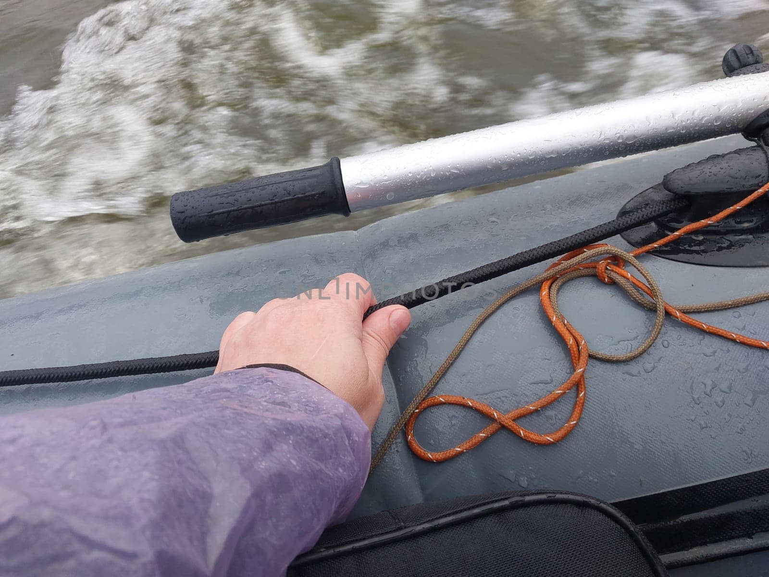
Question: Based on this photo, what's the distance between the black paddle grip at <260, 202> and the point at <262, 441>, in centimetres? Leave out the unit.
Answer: 20.8

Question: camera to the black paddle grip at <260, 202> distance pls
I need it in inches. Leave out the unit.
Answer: 19.2

